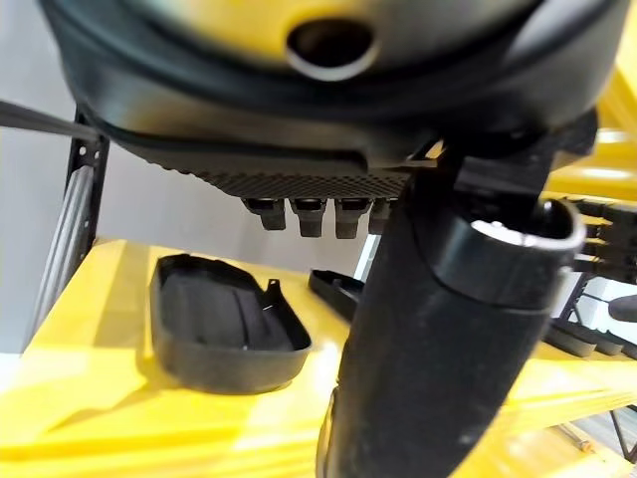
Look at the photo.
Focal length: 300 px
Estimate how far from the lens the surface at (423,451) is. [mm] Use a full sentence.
From the viewpoint of this photo, the surface at (423,451) is 72 mm away.

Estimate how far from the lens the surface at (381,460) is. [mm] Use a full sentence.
From the viewpoint of this photo, the surface at (381,460) is 76 mm away.

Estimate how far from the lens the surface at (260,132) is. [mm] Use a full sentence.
From the viewpoint of this photo, the surface at (260,132) is 56 mm away.

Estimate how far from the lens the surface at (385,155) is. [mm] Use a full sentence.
From the viewpoint of this photo, the surface at (385,155) is 61 mm away.

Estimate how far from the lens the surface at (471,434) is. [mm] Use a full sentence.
From the viewpoint of this photo, the surface at (471,434) is 68 mm away.

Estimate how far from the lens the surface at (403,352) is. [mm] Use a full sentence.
From the viewpoint of this photo, the surface at (403,352) is 67 mm away.

